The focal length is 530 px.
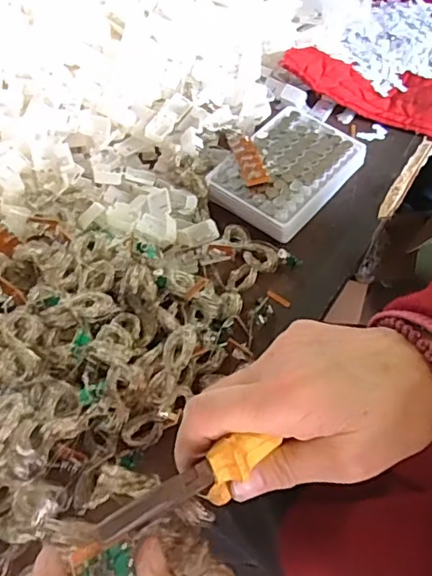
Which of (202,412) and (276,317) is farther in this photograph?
(276,317)

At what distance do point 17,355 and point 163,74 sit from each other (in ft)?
1.02

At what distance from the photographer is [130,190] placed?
50.3cm

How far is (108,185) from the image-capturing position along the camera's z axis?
49.4cm

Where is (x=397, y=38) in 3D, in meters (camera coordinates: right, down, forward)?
(0.221, -0.303, 0.599)

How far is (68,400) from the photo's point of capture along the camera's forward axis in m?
0.38

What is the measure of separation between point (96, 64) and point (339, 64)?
0.872 feet

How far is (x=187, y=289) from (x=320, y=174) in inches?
6.46

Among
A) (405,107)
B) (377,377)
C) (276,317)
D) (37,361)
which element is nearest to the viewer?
(377,377)

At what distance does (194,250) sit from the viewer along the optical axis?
0.45 m

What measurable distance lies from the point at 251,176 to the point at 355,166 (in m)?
0.10

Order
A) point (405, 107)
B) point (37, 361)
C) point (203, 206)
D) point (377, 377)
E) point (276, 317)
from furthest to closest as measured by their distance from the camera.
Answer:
point (405, 107) > point (203, 206) > point (276, 317) > point (37, 361) > point (377, 377)

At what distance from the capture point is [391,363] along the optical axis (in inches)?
9.54

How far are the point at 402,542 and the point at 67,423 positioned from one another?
263 mm

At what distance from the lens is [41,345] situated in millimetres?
391

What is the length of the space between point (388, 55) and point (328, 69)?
0.10 m

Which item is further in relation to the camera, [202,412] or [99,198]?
[99,198]

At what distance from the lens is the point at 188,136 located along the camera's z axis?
19.24 inches

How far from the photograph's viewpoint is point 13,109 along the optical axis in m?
0.48

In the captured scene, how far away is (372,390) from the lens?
0.23m

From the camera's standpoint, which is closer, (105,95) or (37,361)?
(37,361)

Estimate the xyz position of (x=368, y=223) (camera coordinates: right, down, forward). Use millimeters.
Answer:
(142, -60, 479)

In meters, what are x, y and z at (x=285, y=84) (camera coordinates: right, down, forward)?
(0.075, -0.223, 0.556)
